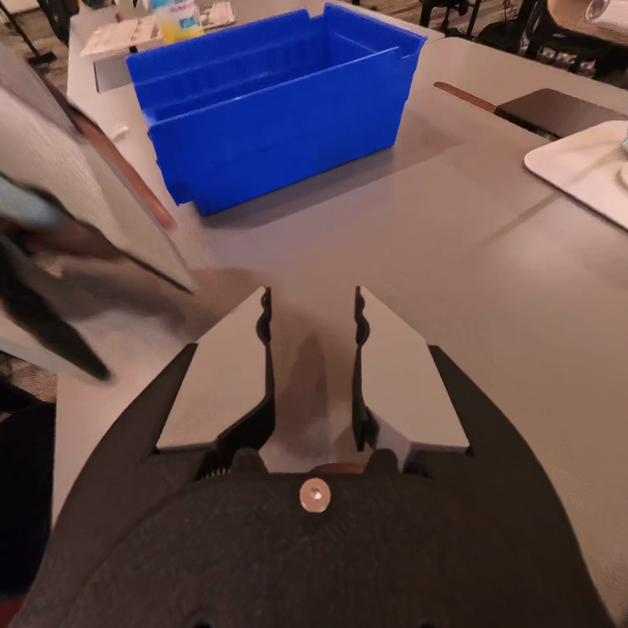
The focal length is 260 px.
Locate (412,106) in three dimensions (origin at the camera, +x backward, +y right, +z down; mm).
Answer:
(-403, 150, -317)

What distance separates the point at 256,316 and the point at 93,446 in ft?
0.595

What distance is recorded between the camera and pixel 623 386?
0.584 ft

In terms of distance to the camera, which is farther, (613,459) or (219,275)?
(219,275)

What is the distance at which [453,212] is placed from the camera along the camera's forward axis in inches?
10.96

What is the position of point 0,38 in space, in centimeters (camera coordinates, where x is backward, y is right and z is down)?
(-376.9, -448.0, -394.7)

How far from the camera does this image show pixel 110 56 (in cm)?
69.1

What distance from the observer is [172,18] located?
0.493 meters

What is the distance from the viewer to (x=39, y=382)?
105.7 cm

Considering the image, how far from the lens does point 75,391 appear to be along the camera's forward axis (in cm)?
21.1

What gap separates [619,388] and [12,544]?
0.499 metres

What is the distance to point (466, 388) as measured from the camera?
7.7 centimetres

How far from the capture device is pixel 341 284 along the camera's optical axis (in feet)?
0.798

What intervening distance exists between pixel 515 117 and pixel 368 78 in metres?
0.249

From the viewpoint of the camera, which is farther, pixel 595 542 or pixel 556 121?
pixel 556 121

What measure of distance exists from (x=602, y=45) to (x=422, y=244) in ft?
6.745

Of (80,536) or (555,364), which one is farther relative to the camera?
(555,364)

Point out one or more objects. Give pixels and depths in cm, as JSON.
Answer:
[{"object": "blue bin", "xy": [271, 136], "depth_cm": 26.6}]
